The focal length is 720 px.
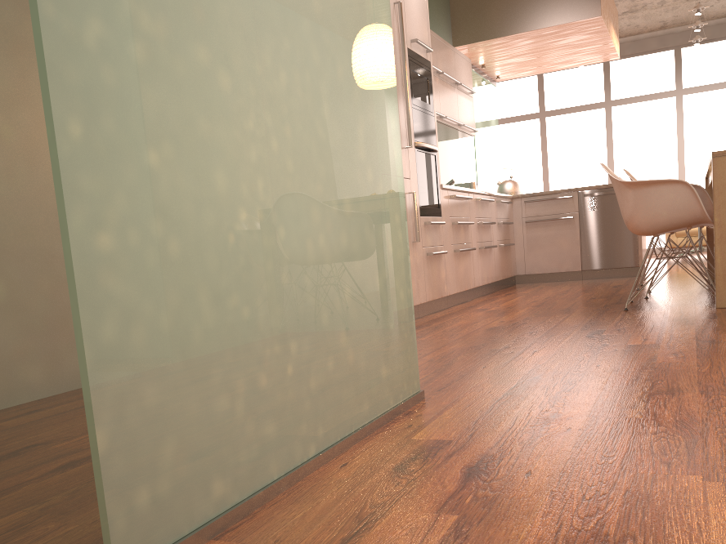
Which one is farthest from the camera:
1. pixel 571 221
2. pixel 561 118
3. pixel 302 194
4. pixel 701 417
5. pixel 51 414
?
pixel 561 118

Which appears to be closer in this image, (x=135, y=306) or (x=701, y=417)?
(x=135, y=306)

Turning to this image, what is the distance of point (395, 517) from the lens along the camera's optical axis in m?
1.21

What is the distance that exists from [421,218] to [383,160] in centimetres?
288

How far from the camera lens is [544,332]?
351 centimetres

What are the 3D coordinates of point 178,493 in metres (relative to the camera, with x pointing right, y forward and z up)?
(-0.30, 1.12, -0.36)

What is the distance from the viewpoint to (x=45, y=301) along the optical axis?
2.86m

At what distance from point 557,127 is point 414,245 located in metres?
8.28

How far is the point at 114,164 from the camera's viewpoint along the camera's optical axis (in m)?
1.06

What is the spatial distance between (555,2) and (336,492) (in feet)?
24.7

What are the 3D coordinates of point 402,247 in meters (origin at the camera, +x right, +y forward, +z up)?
(0.11, 2.12, 0.07)

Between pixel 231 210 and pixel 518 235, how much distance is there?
636cm

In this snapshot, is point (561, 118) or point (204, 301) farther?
point (561, 118)

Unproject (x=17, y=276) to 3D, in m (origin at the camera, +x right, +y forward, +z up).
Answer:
(-1.33, 2.75, -0.02)

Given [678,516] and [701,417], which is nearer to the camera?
[678,516]

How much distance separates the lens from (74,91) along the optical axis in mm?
1007

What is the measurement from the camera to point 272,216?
1.46 meters

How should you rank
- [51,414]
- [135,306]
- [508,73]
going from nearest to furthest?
[135,306]
[51,414]
[508,73]

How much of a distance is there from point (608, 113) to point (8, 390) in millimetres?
10985

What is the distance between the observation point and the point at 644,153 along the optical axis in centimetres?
1168

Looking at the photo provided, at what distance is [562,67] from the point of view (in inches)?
386

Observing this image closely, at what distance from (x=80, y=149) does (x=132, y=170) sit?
10 centimetres

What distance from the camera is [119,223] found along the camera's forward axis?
41.8 inches
